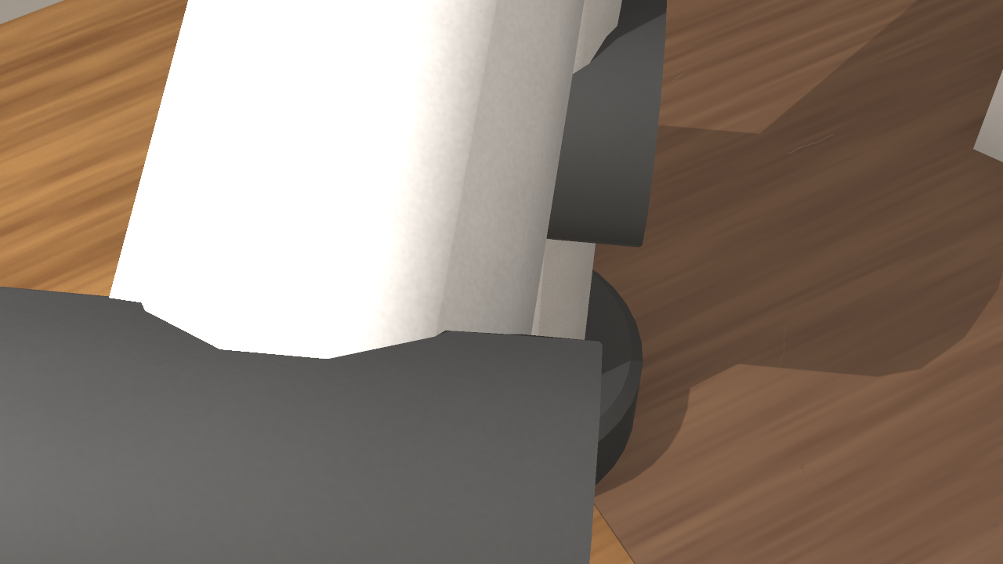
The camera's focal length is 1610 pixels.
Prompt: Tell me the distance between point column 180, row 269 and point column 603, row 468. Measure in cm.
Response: Straight line: 33.7 cm.

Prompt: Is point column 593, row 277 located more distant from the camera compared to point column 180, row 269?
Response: yep

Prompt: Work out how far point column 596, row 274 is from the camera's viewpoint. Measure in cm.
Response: Somewhere near 52.9 cm.

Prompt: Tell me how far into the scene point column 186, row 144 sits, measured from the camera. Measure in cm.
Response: That's 19.3 cm.

